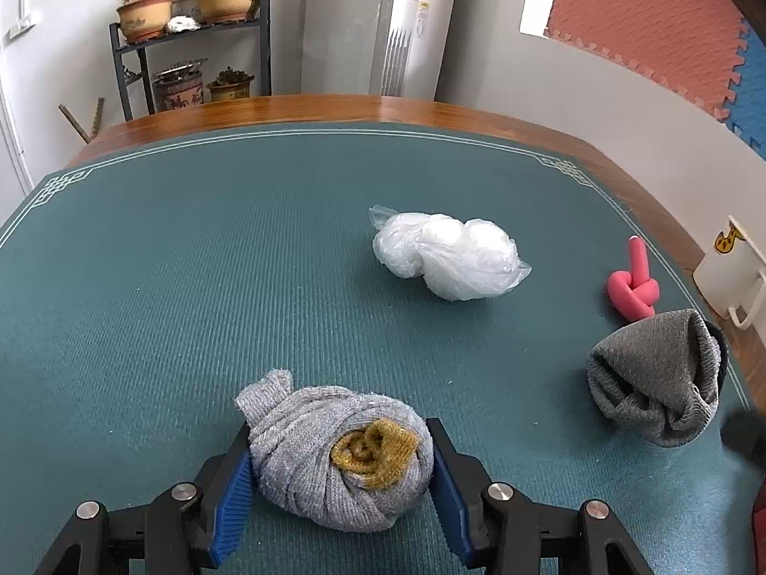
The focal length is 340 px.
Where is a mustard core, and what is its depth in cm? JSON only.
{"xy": [338, 459], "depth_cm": 8.8}
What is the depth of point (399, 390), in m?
0.142
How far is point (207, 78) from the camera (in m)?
1.100
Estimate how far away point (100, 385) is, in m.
0.133
